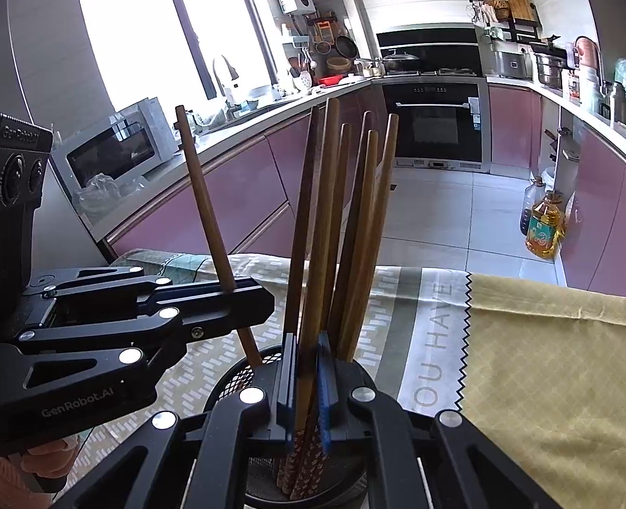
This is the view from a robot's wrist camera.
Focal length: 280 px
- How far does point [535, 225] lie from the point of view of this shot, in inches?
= 42.9
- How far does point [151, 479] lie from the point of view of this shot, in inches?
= 1.6
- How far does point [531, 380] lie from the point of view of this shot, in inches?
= 6.3
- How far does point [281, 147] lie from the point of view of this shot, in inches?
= 44.7
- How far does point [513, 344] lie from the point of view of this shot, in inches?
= 7.5
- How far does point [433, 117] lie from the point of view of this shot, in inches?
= 72.1
